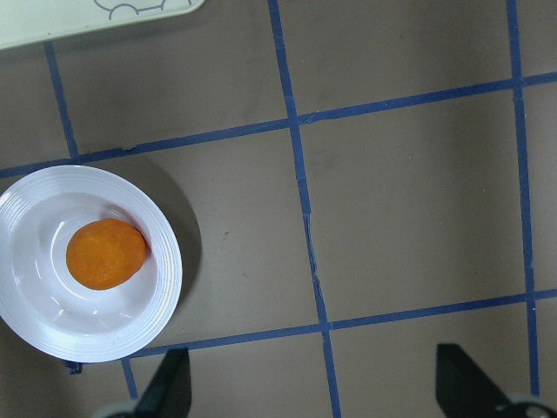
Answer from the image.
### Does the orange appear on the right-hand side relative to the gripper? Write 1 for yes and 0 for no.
0

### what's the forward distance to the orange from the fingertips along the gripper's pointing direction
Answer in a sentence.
It's 23.6cm.

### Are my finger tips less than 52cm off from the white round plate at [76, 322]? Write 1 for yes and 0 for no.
1

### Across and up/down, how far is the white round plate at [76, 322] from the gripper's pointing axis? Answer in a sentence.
You'd move 24.9cm to the left and 10.1cm down.

